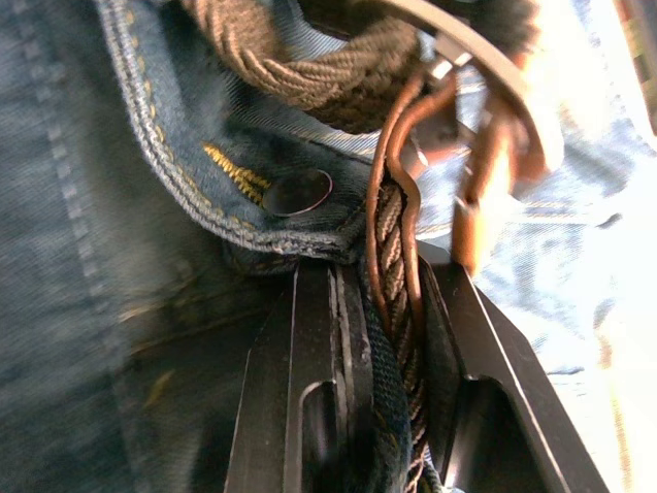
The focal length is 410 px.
Q1. What distance separates point (420,356) from the camera, in m?
A1. 0.069 m

Q2. What distance separates point (274,278) from the camera, in m?
A2. 0.102 m

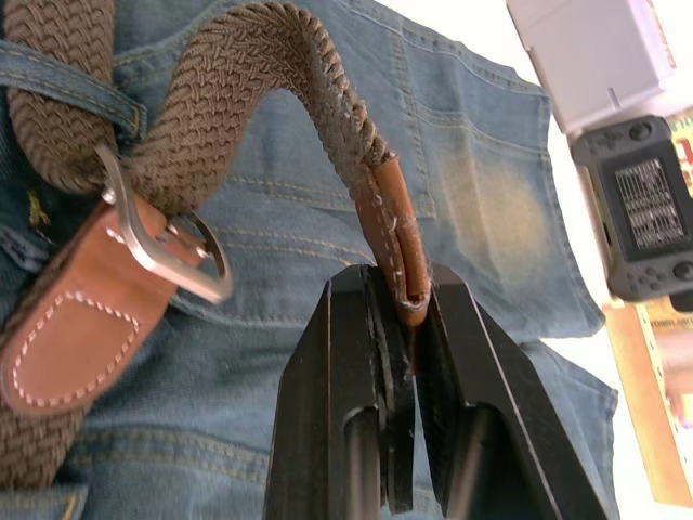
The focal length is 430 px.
Q3. What distance separates point (93,252) from the camera, in m?
A3. 0.102 m

Q4. What distance separates point (326,127) from the camera, in m?
A4. 0.090 m

